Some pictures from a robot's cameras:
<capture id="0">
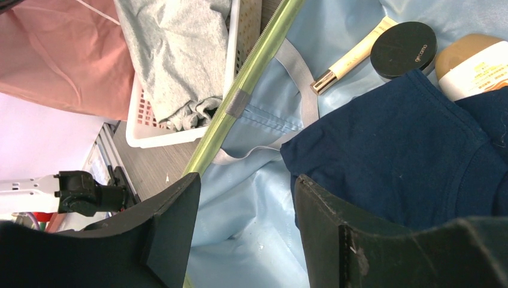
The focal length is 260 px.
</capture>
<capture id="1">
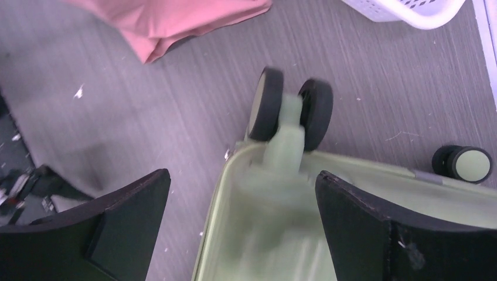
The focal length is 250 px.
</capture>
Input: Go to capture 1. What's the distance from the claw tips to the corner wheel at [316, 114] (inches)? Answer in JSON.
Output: {"estimate_in": 2.5}
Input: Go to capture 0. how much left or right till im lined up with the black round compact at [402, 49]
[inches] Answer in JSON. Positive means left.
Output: {"left_in": -6.5}
